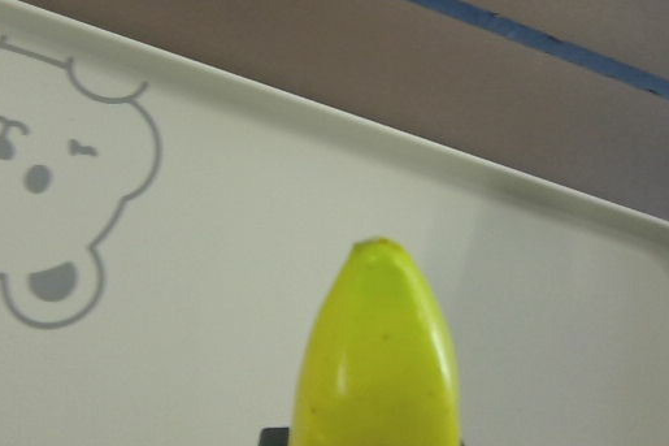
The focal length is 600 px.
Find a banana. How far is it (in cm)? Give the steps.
Location: (378, 376)
Edge pixels: (308, 342), (451, 342)
Span in pixels = 451 - 308 = 143 px
True span ≈ 2.9 cm
Distance from the camera = focal length · true span / span in pixels = 600 · 2.9 / 143 = 12.2 cm
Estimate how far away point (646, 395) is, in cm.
25.9
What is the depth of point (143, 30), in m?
0.246
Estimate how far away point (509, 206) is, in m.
0.263
